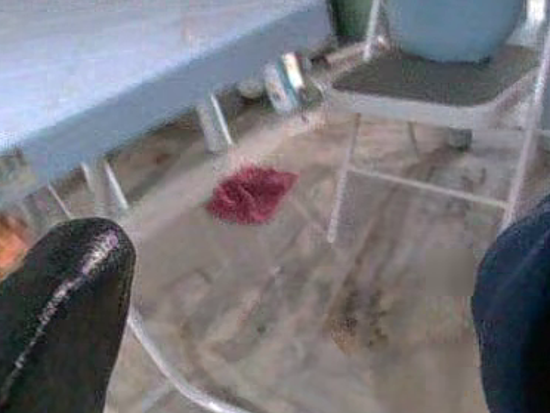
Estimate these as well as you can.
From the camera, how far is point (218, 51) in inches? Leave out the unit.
22.2

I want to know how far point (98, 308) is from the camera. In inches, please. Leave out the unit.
3.3

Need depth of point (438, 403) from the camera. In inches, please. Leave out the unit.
39.7

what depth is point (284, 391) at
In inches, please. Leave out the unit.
42.8

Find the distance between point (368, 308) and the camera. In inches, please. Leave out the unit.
48.4

